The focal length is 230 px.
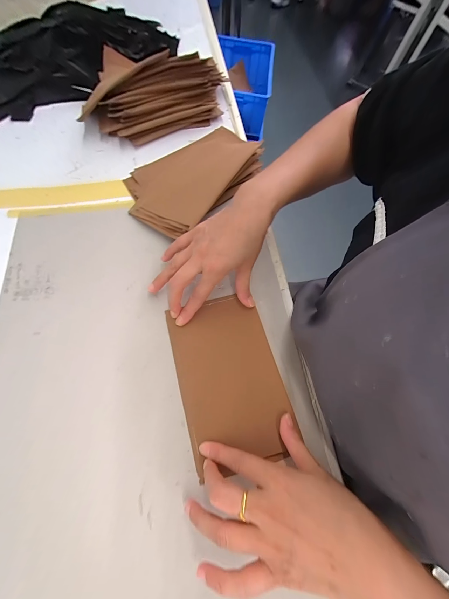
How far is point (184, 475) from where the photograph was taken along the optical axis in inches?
9.24

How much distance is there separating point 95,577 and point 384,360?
1.028ft

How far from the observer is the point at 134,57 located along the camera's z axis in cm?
49.8

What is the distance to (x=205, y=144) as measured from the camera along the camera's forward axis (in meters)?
0.413

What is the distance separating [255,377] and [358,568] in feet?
0.513

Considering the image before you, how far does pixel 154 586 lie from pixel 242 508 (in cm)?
12.1

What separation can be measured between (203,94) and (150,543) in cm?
64.5

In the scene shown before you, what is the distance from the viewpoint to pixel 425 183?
0.627ft

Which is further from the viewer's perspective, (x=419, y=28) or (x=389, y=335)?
(x=419, y=28)

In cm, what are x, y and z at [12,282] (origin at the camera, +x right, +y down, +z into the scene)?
(-28.3, -2.3, 31.2)

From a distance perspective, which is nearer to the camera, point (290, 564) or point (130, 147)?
point (290, 564)

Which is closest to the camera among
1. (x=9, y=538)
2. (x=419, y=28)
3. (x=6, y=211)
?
(x=9, y=538)

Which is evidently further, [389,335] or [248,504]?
[248,504]

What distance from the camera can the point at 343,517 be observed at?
0.558 feet

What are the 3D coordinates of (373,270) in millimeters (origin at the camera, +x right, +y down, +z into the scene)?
(112, -22, 176)

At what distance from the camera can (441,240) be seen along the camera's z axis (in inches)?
5.75

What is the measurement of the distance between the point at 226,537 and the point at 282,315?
0.708 feet

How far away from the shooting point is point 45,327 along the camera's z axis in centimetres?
29.0

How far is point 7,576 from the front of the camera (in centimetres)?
20.4

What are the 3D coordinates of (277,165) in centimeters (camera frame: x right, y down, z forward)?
(6.1, -15.5, 27.1)

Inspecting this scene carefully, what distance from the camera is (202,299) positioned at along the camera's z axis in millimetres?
273

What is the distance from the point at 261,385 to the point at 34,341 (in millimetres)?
277

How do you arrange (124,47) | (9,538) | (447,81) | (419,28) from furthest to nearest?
(419,28) > (124,47) > (9,538) > (447,81)
